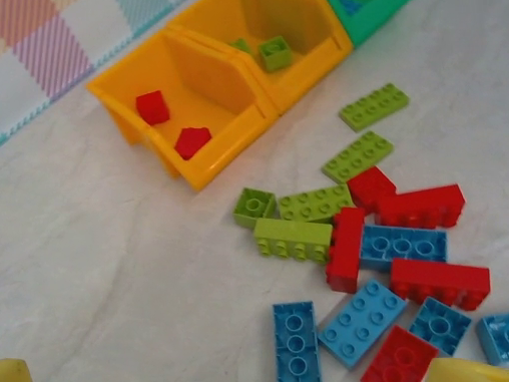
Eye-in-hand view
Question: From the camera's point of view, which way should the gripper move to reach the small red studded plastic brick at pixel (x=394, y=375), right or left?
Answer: Right

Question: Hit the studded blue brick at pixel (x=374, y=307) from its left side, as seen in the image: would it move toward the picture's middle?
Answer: No

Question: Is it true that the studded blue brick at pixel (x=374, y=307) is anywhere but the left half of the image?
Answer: Yes

